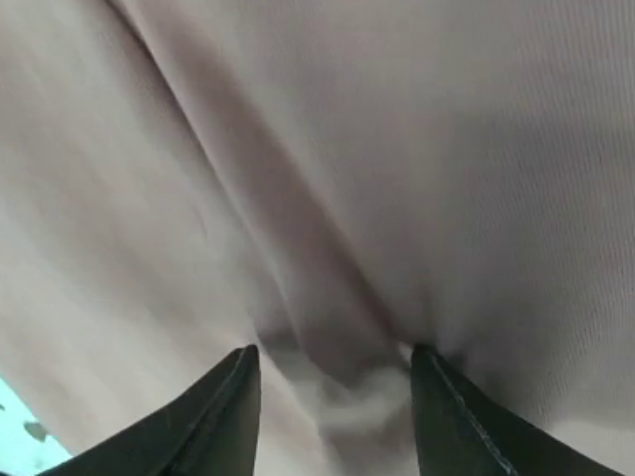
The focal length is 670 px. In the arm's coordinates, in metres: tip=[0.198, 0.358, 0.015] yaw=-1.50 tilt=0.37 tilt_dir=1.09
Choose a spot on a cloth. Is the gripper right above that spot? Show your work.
Cloth: pixel (524, 121)
Spot straight below the gripper: (335, 364)
Error right in the image: about 0.031 m
Error up in the image: about 0.063 m
Image right, in the arm's axes = (cos(yaw), sin(yaw)) = (cos(-1.50), sin(-1.50)) = (0.071, -0.997)
Image up, in the arm's axes = (-sin(yaw), cos(yaw)) = (0.997, 0.071)
Move = error right * image right + error up * image up = 0.031 * (0.071, -0.997) + 0.063 * (0.997, 0.071) = (0.065, -0.026) m
Target = tip + move = (0.198, 0.358) + (0.065, -0.026) = (0.263, 0.332) m
Distance to move = sqrt(0.065^2 + (-0.026)^2) = 0.070 m
Lined up (within 0.02 m)? 0.070 >= 0.02, so no
